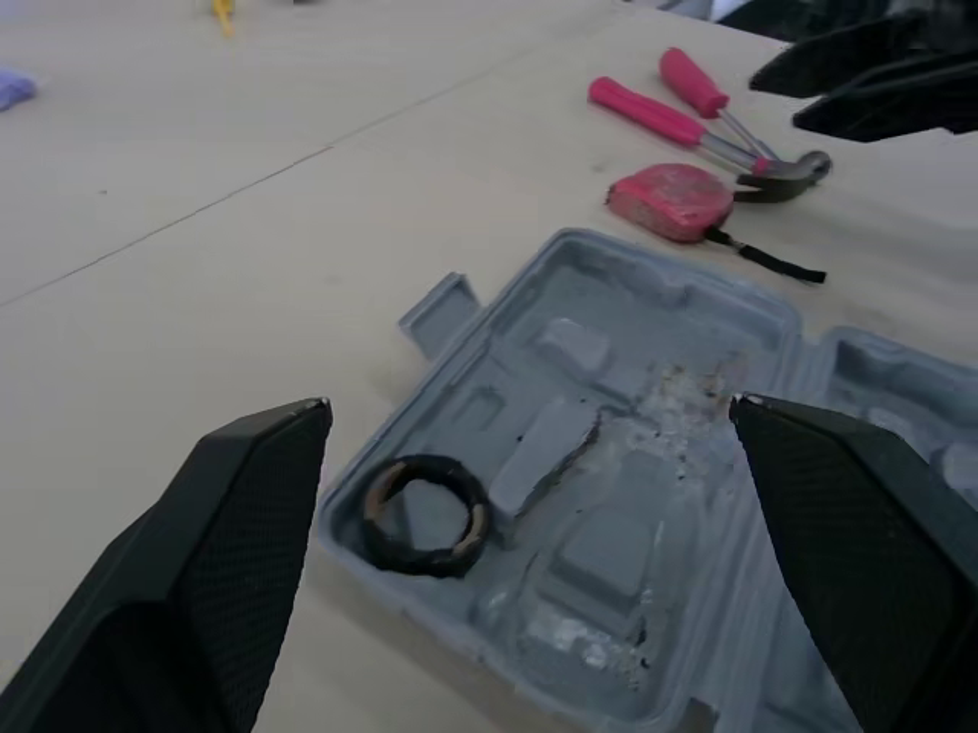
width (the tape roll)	4 cm.
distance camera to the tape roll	19 cm.
